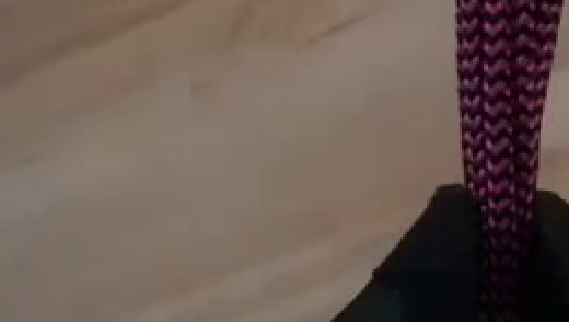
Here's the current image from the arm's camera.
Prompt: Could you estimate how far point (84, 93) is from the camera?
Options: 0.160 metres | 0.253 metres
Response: 0.253 metres

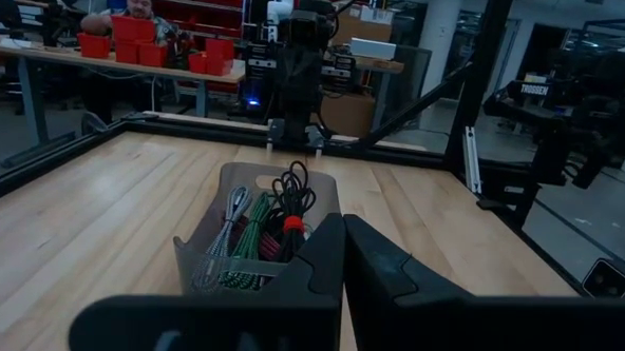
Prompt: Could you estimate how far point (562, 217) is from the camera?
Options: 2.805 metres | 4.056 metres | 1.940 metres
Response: 2.805 metres

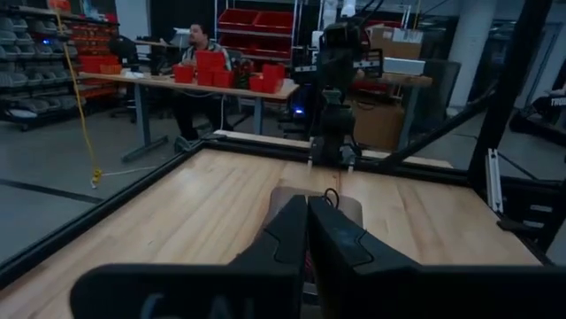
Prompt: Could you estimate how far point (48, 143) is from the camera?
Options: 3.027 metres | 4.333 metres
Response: 3.027 metres

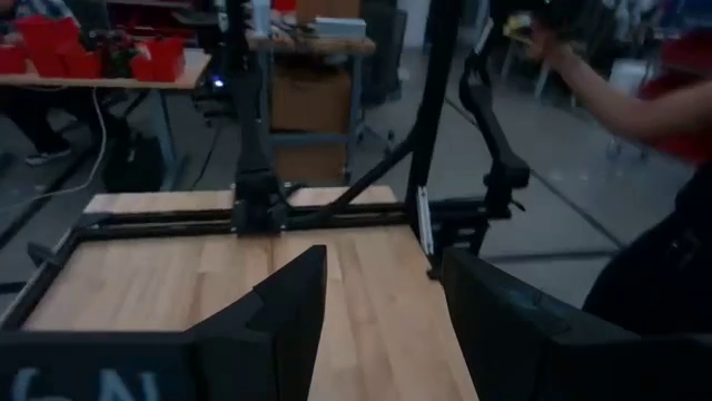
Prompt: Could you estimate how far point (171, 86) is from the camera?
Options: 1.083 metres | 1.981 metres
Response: 1.981 metres

